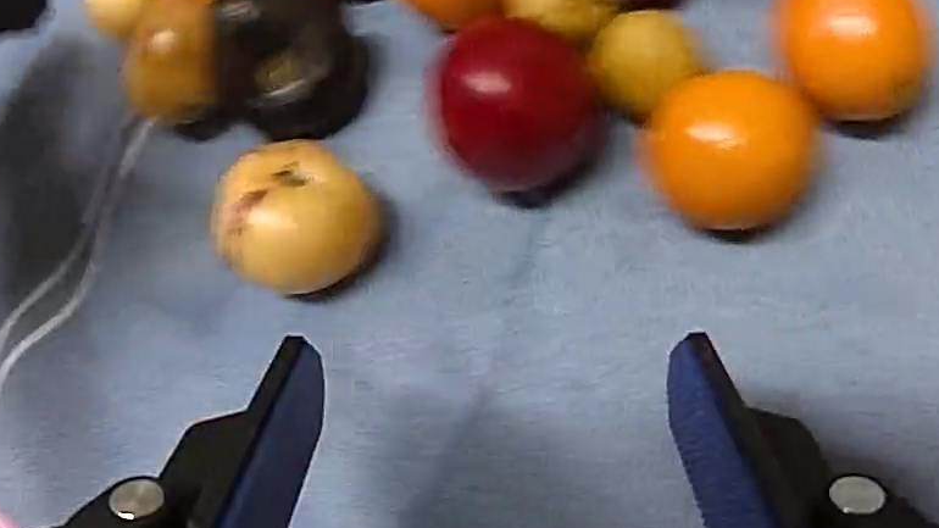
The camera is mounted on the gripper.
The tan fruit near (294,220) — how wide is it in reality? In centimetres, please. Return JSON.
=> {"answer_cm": 3.9}
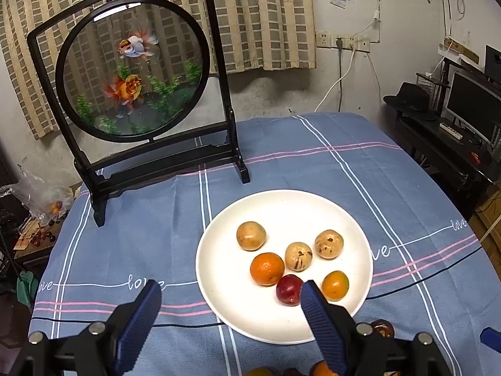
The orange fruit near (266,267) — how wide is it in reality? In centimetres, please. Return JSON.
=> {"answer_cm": 4.4}
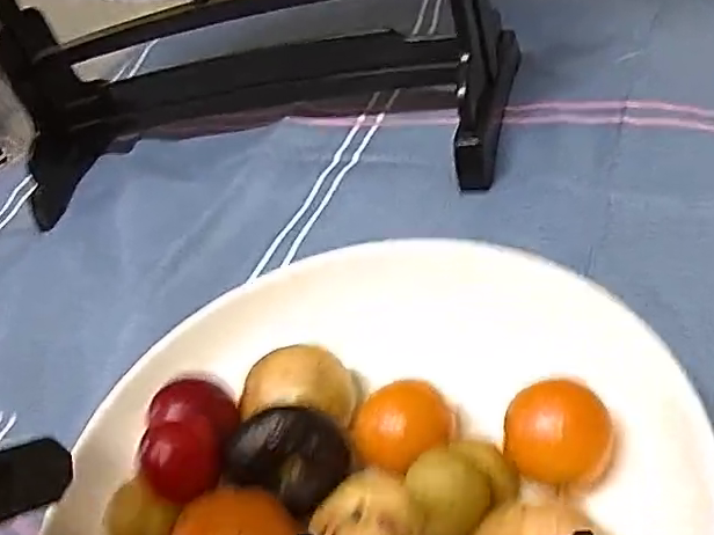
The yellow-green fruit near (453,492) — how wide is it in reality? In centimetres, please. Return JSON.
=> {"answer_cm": 2.3}
